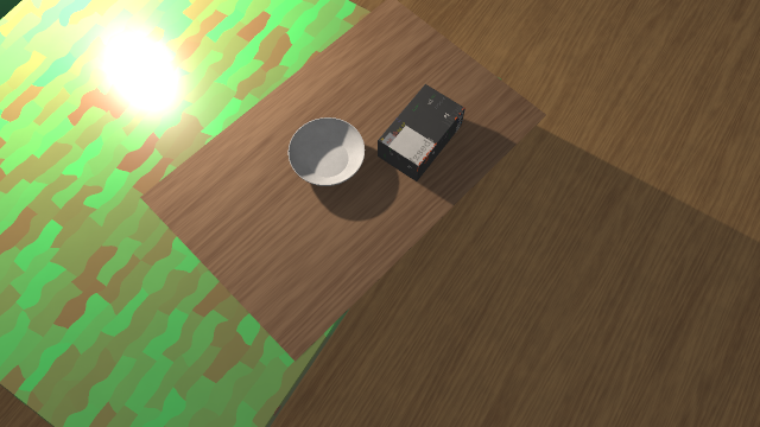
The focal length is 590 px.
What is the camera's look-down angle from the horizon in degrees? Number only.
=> 68
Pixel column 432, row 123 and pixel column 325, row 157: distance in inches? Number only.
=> 7.9
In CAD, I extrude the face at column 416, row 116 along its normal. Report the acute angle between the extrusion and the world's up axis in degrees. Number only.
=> 0
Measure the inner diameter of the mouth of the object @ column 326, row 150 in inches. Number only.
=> 5.2
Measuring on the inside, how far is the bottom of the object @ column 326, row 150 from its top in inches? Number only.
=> 1.2
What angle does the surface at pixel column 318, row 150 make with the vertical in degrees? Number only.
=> 88
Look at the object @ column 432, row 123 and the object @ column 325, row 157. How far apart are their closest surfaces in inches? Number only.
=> 0.9
